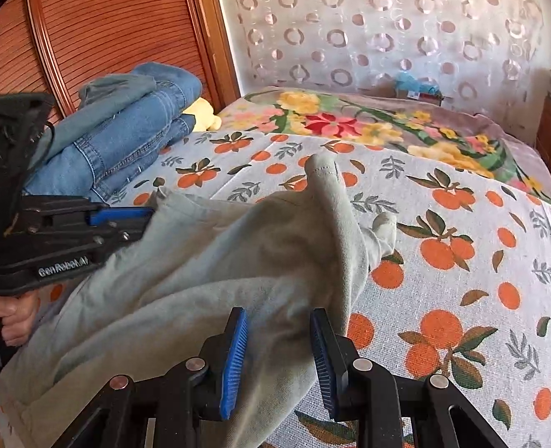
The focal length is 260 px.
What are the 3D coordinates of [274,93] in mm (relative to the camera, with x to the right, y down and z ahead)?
(-7, -638, 1132)

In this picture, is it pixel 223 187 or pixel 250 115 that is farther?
pixel 250 115

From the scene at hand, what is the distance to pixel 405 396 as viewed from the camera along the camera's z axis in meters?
0.059

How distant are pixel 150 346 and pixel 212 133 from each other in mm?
287

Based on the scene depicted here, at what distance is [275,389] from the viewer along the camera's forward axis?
98 mm

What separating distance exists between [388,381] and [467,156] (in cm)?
91.1

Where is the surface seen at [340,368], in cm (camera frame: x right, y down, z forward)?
(2.1, 4.6, 7.1)

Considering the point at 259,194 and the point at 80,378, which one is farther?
the point at 259,194

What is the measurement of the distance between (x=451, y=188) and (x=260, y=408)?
223mm

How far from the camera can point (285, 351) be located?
0.109m

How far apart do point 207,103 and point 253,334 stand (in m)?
0.895

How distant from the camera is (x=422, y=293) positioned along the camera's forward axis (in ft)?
0.427

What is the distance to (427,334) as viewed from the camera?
0.369 ft

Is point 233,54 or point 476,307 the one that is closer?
point 476,307

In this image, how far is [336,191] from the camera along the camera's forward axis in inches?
5.25

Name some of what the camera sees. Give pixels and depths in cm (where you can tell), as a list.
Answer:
- cream curtain (364, 29)
- blanket (364, 125): 85.5 cm
- white bedsheet (468, 300): 11.9 cm

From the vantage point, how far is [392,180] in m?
0.205

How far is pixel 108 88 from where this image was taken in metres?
0.237
